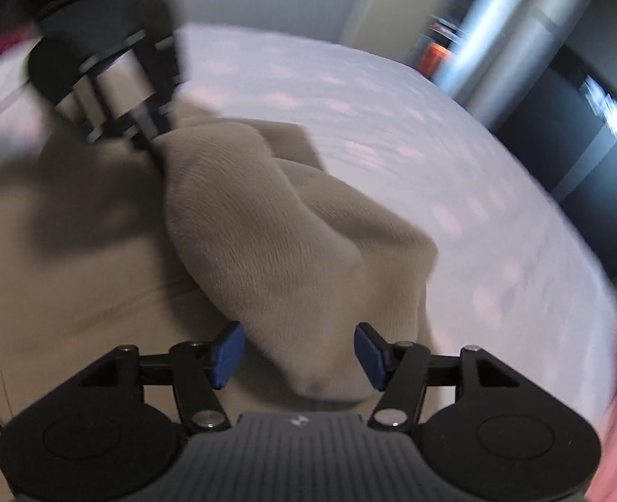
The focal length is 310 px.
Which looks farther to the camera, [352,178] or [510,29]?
[510,29]

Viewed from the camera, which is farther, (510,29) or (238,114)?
(510,29)

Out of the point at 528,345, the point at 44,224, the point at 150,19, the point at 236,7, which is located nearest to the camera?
the point at 150,19

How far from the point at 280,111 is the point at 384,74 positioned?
0.69 metres

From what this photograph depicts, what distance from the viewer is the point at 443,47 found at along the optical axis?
3032 mm

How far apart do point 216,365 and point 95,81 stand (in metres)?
0.20

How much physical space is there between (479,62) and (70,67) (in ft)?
12.76

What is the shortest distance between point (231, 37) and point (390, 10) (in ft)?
5.49

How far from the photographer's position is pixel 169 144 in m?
0.20

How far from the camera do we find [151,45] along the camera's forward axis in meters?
0.17

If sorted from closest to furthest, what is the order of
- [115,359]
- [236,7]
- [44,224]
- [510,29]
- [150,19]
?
[115,359]
[150,19]
[44,224]
[236,7]
[510,29]

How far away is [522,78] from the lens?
1555mm

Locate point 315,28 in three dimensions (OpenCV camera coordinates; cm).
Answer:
(5.8, -148.3, 168.2)

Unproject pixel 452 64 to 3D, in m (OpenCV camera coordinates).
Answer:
(1.737, -2.234, 2.933)

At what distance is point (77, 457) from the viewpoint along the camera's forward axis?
1.38 inches

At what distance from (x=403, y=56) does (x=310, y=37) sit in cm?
93.4

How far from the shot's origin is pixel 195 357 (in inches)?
3.40

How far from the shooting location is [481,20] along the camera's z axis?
2.39 metres

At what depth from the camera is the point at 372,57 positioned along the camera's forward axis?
111.4 centimetres

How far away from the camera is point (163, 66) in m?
0.18

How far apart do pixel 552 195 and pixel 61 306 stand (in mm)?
2435

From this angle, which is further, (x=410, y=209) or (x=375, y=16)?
(x=375, y=16)

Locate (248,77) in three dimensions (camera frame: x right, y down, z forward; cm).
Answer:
(-12.4, -36.5, 57.2)
